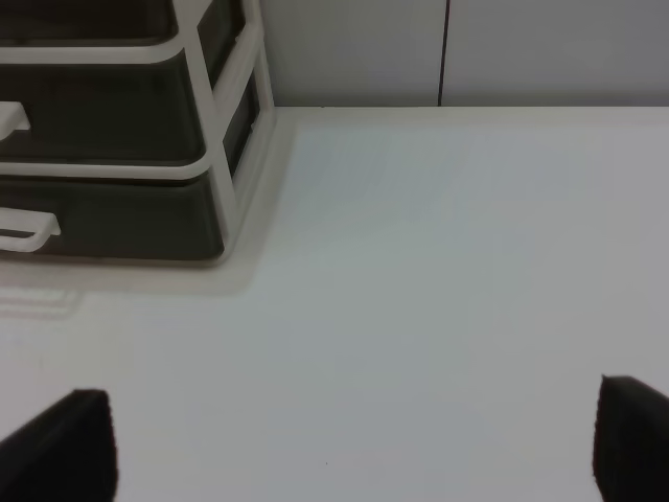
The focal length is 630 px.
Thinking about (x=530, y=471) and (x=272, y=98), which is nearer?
(x=530, y=471)

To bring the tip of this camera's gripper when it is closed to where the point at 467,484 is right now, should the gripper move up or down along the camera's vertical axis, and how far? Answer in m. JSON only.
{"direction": "down", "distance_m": 0.107}

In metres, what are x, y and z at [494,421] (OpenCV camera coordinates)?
(0.105, 0.108, 0.410)

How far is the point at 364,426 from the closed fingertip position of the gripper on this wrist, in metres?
0.30

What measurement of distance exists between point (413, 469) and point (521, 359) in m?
0.11

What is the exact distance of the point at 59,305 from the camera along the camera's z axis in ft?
1.64

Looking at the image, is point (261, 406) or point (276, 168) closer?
point (261, 406)

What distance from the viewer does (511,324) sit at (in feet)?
1.52

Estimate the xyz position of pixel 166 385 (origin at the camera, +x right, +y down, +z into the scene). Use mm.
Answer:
(-116, 91, 444)

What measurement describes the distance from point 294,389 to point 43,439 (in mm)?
347

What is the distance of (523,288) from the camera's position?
488 millimetres

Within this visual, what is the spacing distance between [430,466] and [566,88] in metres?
0.45

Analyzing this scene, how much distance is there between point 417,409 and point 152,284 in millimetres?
236

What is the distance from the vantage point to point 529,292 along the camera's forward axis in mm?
485

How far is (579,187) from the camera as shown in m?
0.57

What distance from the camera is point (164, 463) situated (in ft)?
1.32

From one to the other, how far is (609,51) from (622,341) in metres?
0.33

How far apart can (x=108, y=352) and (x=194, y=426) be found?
96 mm

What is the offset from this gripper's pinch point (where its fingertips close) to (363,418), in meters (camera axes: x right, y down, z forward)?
(0.016, 0.077, 0.296)

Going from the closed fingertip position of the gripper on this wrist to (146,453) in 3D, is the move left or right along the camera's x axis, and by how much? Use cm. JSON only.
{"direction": "left", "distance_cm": 12.4}

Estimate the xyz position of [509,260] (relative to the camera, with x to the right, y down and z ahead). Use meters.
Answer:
(0.143, 0.004, 0.509)

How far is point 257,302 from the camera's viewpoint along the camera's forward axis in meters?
0.49

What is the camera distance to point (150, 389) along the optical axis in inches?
17.38

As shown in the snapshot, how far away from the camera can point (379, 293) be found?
1.617 feet

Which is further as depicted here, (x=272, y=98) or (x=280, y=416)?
(x=272, y=98)
